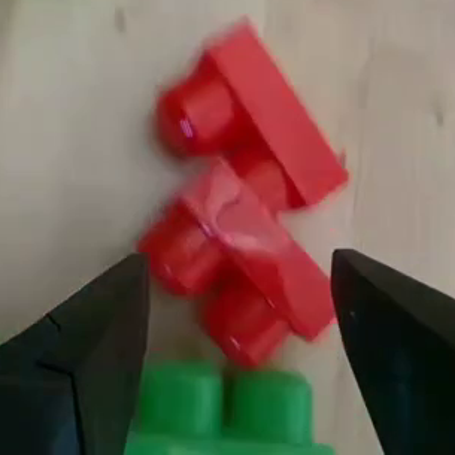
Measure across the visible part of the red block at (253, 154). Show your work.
Real size ~ 5.4 cm
Opposite edges: (196, 67), (289, 208)
Apparent size = sqrt((289 - 196)**2 + (208 - 67)**2) = 169 px
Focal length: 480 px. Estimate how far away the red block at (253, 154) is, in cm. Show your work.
Depth = focal length * real size / apparent size = 480 * 5.4 / 169 = 15.3 cm
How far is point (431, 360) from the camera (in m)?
0.07
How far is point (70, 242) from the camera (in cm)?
16.2
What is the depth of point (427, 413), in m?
0.07
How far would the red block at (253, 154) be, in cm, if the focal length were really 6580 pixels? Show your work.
Depth = focal length * real size / apparent size = 6580 * 5.4 / 169 = 210.2 cm
